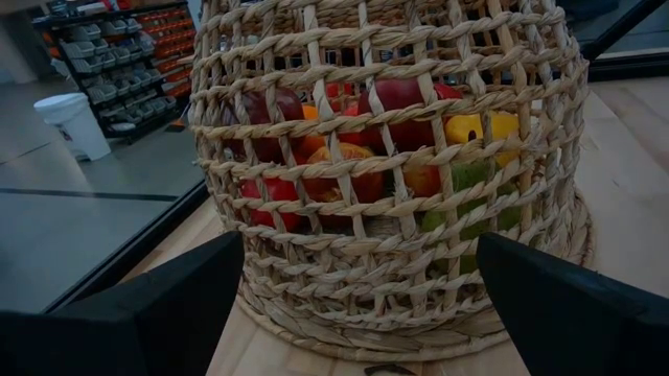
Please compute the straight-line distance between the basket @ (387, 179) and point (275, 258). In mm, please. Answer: 94 millimetres.
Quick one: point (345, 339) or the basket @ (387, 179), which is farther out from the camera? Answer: Point (345, 339).
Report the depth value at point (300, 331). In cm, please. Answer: 25.4 centimetres.
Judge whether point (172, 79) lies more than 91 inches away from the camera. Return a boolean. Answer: True
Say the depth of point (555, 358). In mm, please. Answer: 77 millimetres.
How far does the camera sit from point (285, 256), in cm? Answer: 22.7 centimetres.
